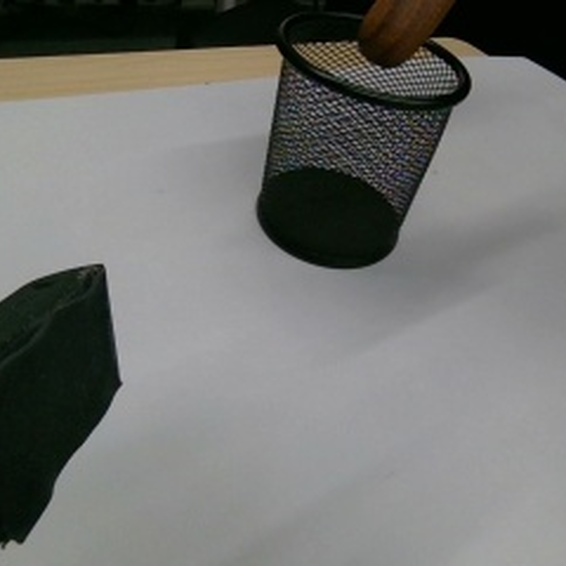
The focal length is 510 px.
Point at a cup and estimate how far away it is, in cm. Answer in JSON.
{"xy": [359, 116], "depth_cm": 21.0}
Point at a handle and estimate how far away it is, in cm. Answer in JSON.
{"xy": [402, 22], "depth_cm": 21.4}
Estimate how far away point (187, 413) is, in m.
0.193
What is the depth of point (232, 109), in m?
0.358
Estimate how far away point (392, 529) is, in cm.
18.0
